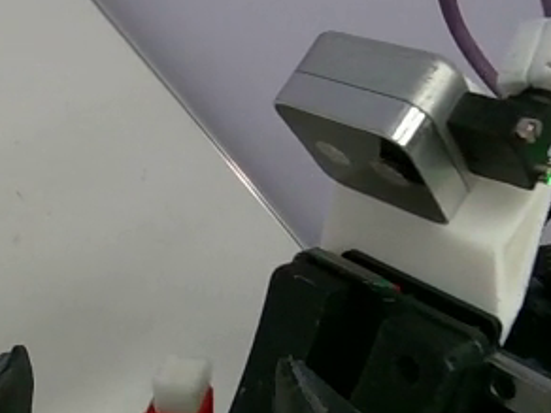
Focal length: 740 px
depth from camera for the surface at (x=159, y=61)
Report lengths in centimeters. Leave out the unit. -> 90.1
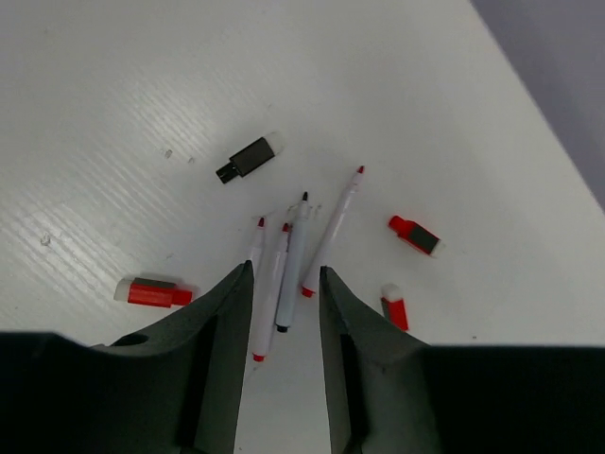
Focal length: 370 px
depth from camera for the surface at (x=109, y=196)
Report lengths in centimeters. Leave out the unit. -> 20.3
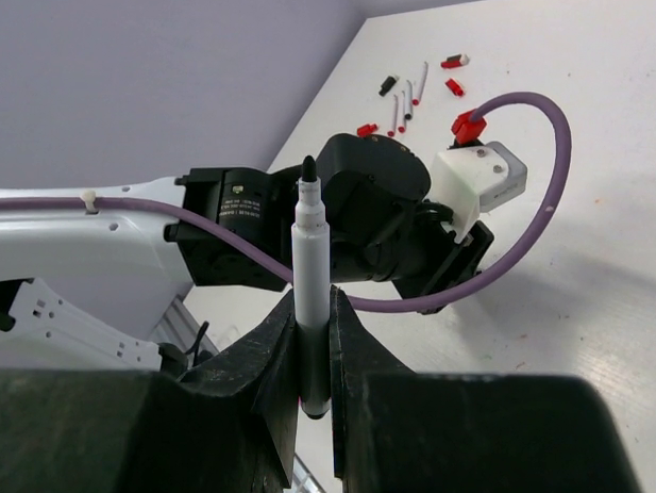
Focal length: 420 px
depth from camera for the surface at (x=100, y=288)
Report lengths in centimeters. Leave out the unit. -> 76.1
